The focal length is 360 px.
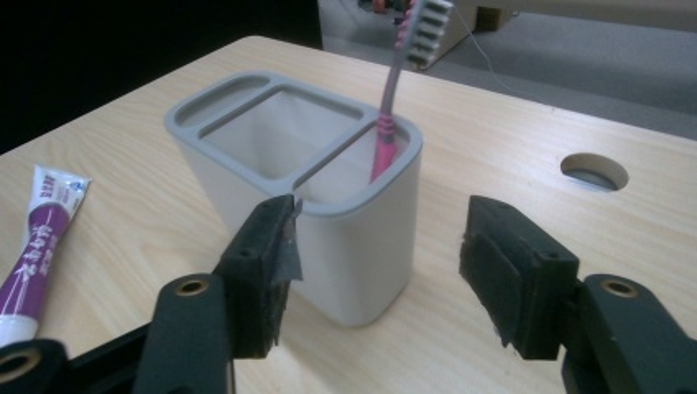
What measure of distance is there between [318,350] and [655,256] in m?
0.23

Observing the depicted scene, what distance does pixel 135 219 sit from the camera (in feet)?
1.04

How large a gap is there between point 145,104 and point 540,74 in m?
1.72

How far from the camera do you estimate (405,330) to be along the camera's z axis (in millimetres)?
222

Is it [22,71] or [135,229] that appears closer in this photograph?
[135,229]

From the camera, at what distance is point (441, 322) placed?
22.3 cm

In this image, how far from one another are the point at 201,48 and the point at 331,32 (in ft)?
5.17

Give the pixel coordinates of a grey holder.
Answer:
(313, 204)

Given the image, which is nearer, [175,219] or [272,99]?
[272,99]

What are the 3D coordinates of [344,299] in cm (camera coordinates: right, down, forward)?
(-0.1, 5.6, 19.8)

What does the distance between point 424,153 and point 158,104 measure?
352mm

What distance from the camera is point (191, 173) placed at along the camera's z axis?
35.4cm

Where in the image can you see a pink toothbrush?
(390,87)

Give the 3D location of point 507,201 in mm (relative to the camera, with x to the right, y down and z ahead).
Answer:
(128, 2, 285)

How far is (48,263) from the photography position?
0.27 meters

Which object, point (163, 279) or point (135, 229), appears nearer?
point (163, 279)

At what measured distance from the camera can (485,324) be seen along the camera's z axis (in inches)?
8.63

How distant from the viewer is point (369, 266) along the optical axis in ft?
0.59

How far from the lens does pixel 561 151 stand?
1.044ft
